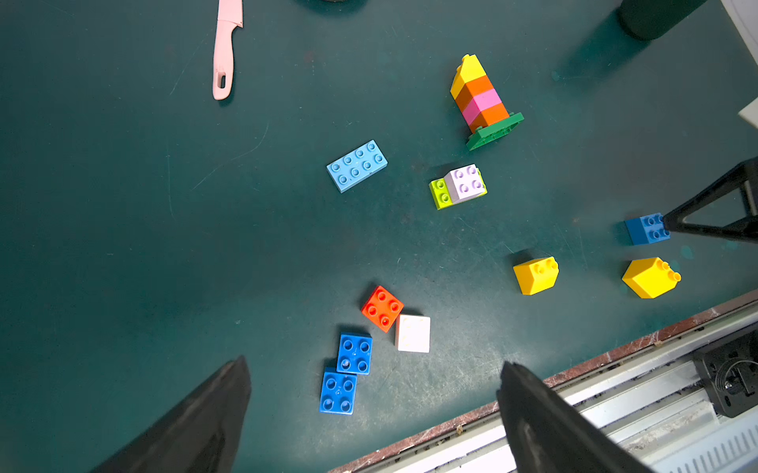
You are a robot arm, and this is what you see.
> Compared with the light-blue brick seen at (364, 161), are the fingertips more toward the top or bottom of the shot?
bottom
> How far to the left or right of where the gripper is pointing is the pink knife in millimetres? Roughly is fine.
left 177 millimetres
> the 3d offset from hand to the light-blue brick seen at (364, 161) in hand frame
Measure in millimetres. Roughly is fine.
left 12 millimetres, up 18 millimetres and forward 238 millimetres
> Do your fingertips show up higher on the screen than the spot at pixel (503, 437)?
yes
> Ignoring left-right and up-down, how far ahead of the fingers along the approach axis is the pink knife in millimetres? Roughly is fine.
roughly 296 millimetres
